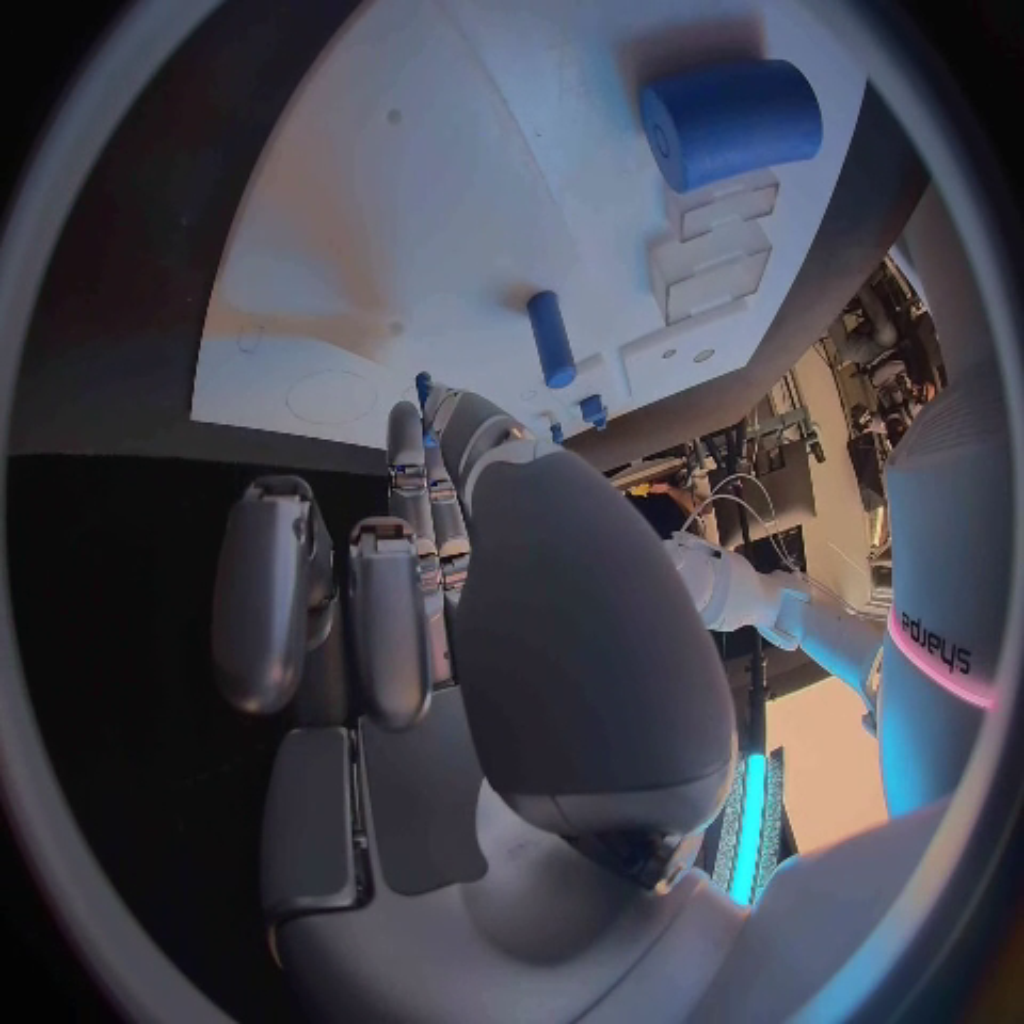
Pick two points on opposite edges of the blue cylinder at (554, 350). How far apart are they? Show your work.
Actual size: about 4.3 cm
Edge pixels: (540, 292), (563, 387)
Size in the image = sqrt((563 - 540)^2 + (387 - 292)^2) = 98 px
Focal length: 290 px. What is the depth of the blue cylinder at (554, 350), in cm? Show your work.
Depth = focal length * actual size / size in the image = 290 * 4.3 / 98 = 12.7 cm
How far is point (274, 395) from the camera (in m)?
0.140
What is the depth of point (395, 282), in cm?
10.8
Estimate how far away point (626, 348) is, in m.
0.204
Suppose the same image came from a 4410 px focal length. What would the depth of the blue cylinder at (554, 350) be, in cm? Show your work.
Depth = focal length * actual size / size in the image = 4410 * 4.3 / 98 = 193.5 cm
